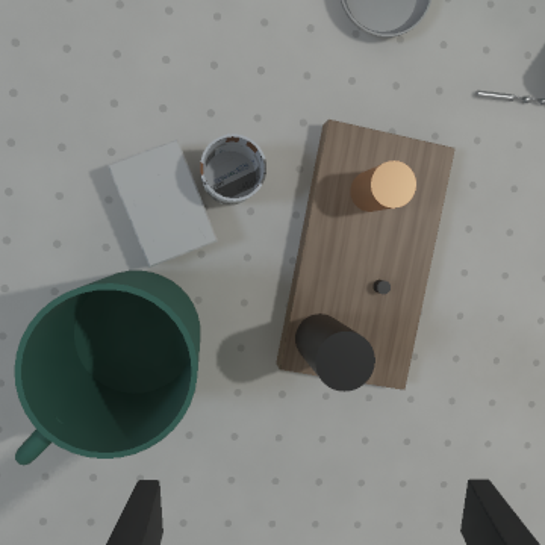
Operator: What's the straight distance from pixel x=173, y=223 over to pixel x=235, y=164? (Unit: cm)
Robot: 6.0
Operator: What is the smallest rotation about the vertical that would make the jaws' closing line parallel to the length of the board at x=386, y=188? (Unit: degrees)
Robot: 79
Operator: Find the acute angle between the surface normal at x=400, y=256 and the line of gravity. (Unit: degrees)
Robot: 0
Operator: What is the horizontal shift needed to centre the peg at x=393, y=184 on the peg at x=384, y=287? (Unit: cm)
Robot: 6.3
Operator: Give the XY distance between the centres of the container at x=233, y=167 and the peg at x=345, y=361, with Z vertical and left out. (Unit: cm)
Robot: 12.2
